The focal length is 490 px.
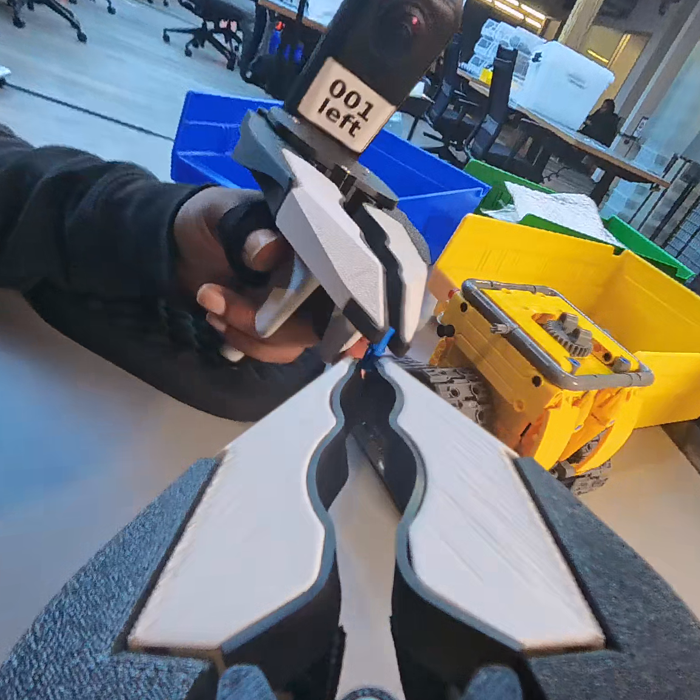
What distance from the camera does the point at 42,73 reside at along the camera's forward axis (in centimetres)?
303.1

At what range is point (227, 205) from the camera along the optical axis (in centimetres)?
24.2

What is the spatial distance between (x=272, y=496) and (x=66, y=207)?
285 millimetres

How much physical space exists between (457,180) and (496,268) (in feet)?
0.55

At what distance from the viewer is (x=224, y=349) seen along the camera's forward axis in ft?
1.02

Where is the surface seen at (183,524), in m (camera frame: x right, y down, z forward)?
(-0.027, 0.029, 0.079)

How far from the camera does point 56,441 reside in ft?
0.80

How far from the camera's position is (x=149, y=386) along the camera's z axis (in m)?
0.30

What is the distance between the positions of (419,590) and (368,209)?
179 mm

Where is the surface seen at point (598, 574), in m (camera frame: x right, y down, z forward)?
(0.037, 0.034, 0.067)

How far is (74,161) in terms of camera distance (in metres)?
0.31

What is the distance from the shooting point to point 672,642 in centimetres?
5.7

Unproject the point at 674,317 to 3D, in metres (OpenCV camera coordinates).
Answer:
(0.376, -0.033, 0.555)

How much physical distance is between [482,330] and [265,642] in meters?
0.23

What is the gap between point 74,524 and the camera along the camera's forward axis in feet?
0.69

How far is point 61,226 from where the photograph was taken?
11.99 inches
